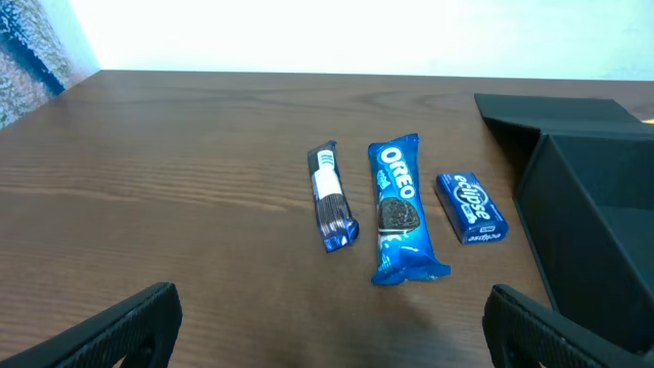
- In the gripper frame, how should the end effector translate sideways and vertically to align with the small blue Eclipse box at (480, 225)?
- 5.1 inches right, then 3.3 inches down
